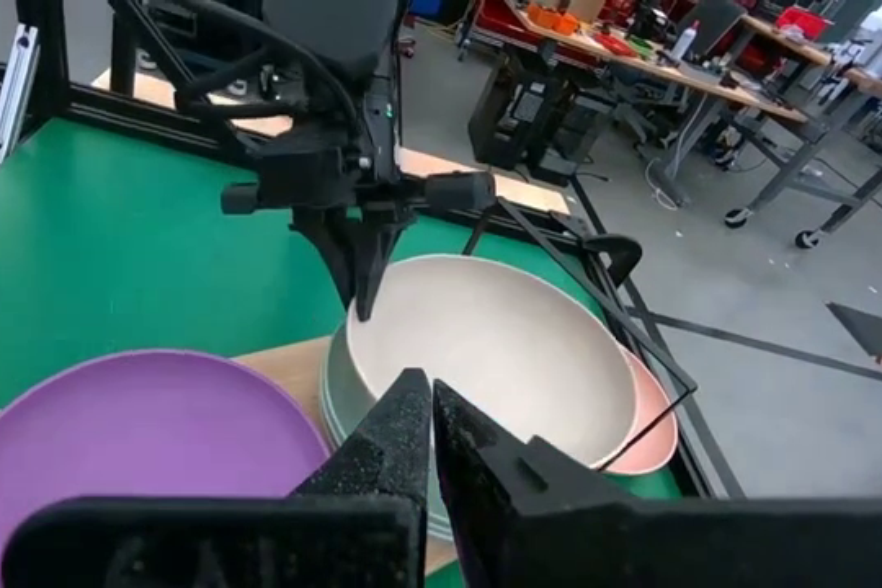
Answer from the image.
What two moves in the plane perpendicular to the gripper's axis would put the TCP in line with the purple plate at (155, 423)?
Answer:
In the tool frame, pointing the fingers straight at the purple plate at (155, 423) calls for a shift of 14.3 cm to the left and 13.1 cm down.
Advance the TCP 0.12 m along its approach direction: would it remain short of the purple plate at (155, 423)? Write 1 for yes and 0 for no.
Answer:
1
